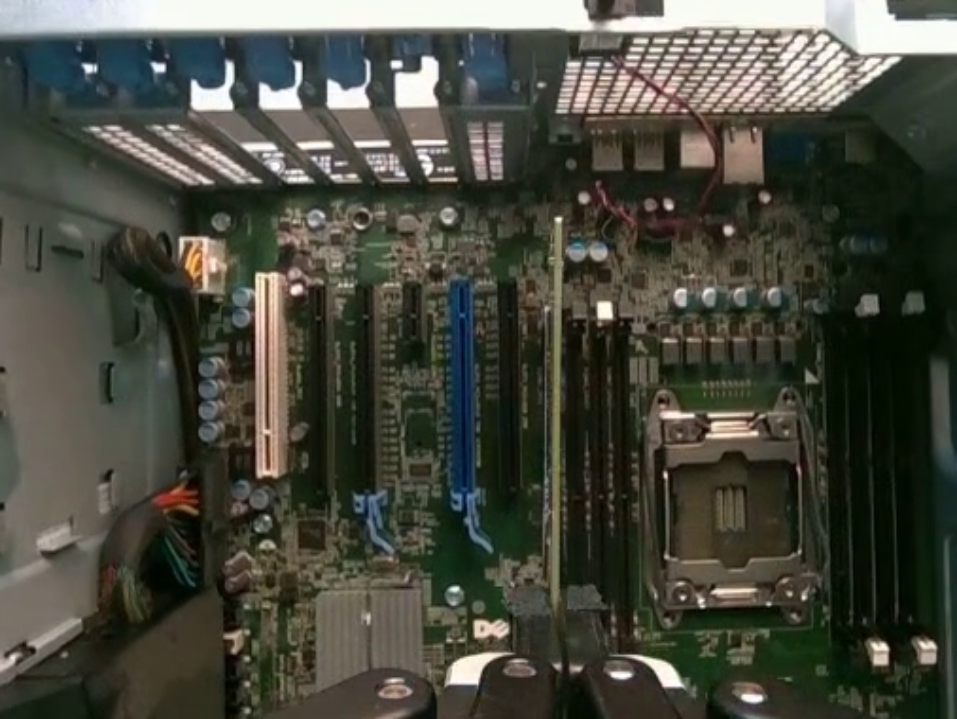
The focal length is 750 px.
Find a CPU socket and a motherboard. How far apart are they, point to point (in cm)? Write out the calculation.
CPU socket: pixel (729, 492), depth ~ 32.4 cm
Motherboard: pixel (382, 413), depth ~ 32.5 cm
Offset across the image ~ 15.5 cm
Depth offset = 32.5 - 32.4 = 0.1 cm
Straight-line distance = sqrt(offset across the image**2 + depth offset**2) = sqrt(15.5**2 + 0.1**2) = 15.5 cm
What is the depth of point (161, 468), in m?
0.303
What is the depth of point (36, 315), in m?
0.226
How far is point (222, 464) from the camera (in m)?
0.316
